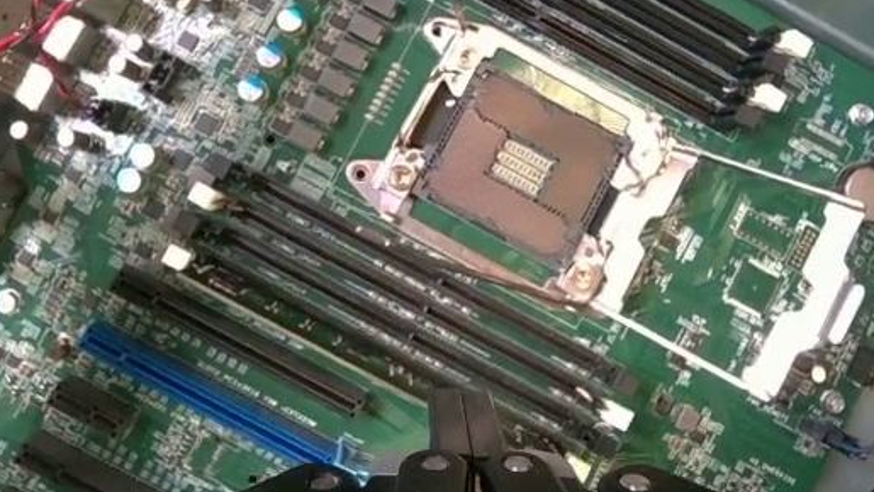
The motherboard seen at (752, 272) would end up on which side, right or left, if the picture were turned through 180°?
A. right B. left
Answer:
B. left
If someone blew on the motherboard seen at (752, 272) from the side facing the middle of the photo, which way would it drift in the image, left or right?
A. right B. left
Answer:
A. right
